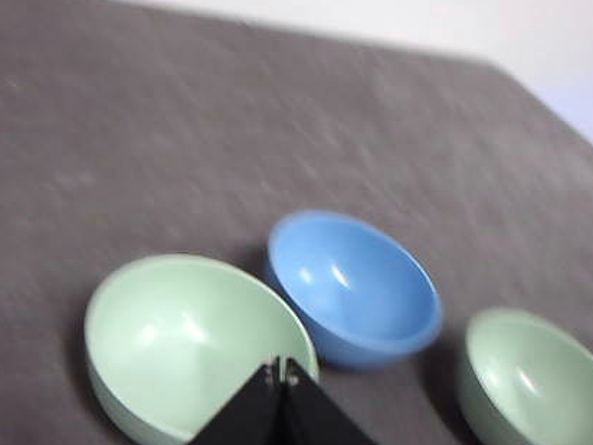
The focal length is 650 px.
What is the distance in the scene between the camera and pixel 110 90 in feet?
2.099

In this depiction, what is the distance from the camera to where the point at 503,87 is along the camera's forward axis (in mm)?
1143

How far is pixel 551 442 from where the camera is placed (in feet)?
1.667

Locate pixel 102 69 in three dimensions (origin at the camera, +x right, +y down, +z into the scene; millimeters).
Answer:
(-196, -154, 664)

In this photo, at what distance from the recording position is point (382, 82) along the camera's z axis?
3.080 ft

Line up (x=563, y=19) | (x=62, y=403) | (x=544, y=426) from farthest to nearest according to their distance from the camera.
1. (x=563, y=19)
2. (x=544, y=426)
3. (x=62, y=403)

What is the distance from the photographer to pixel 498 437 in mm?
447

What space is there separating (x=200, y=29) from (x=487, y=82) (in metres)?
0.530

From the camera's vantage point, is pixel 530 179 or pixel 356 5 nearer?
pixel 530 179

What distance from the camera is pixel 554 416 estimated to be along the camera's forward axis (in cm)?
52.5

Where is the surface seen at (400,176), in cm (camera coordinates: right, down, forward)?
(11.8, -5.2, 74.8)

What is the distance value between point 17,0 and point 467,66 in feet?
2.428

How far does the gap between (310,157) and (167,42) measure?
22.8cm

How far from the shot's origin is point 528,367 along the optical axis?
548mm

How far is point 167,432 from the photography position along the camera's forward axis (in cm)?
31.7

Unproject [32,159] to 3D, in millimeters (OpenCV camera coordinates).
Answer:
(-210, -50, 518)

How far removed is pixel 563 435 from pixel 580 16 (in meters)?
0.903

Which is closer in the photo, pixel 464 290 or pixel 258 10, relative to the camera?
pixel 464 290

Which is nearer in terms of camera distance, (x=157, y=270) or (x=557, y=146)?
(x=157, y=270)

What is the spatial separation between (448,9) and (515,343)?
0.668 m

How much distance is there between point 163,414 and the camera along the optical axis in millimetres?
379

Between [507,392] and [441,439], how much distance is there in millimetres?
94

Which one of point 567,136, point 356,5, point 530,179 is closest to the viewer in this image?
point 530,179
